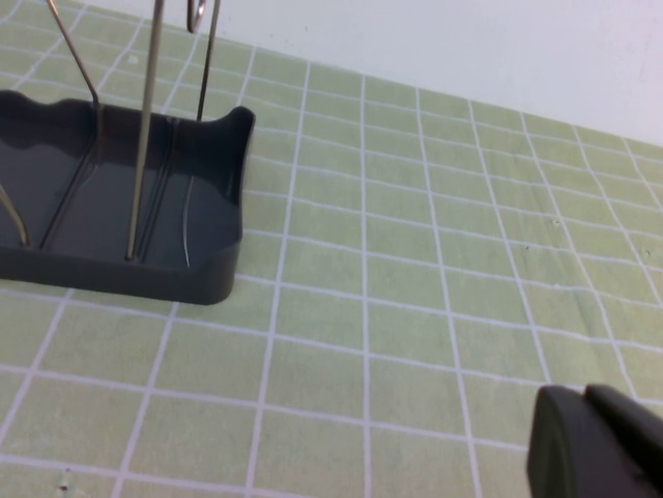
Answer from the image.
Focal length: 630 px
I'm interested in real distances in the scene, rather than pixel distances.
Report the point-to-point distance between the spot at (377, 302) and the spot at (288, 287).
Answer:
approx 52 millimeters
the depth at the spot at (445, 150)?
Answer:
500 millimeters, roughly.
Check: the spot at (377, 302) nearer than 800 millimeters to camera?
Answer:
Yes
Could you estimate how far the spot at (288, 287) is from the camera?
Answer:
Estimated at 349 millimeters.
Length of the straight line joining the spot at (76, 204) and the spot at (135, 77)?
Answer:
About 154 millimeters apart.
what is distance of the spot at (44, 279) to the camera
Answer:
305 millimeters, roughly.
